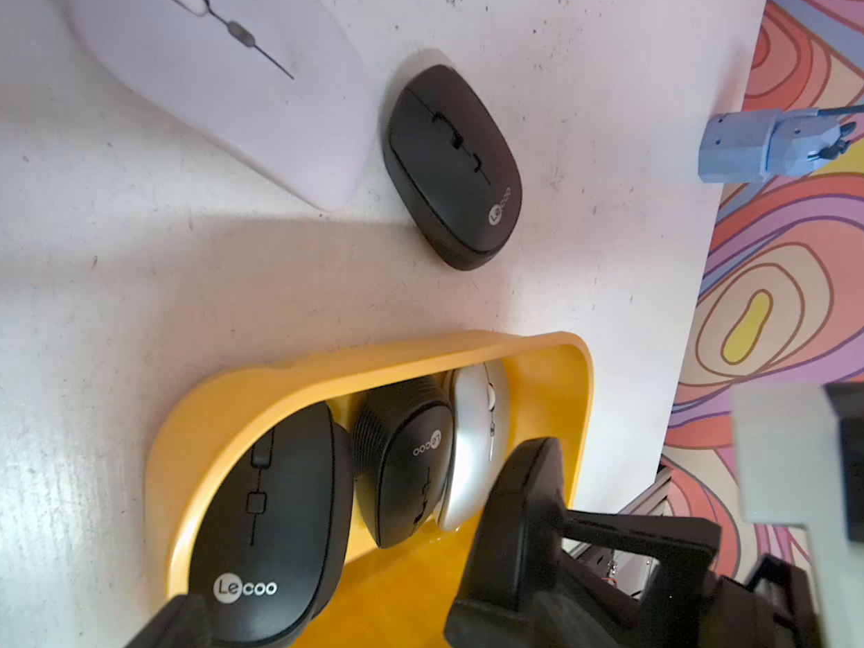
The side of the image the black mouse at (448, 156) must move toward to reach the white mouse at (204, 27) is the left.
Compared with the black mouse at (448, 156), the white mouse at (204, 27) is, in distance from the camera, closer.
